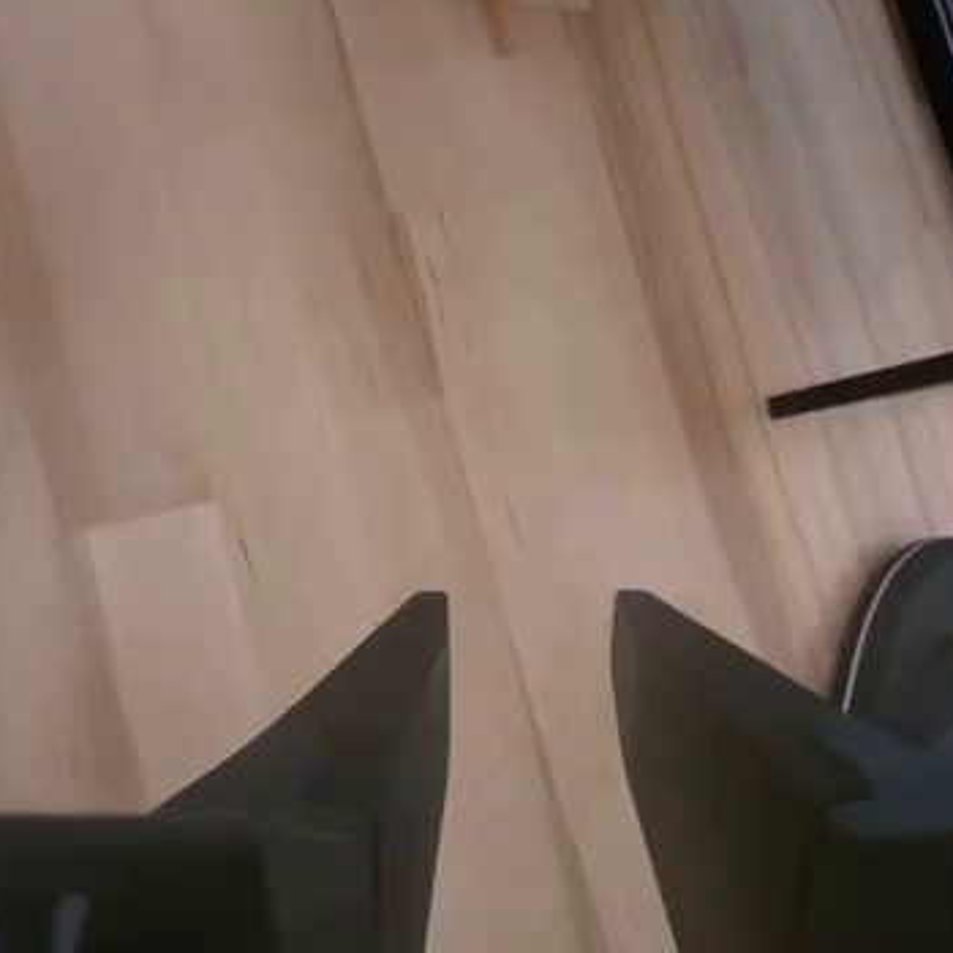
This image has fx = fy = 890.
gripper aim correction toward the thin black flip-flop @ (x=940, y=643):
Right by 21 cm; down by 16 cm
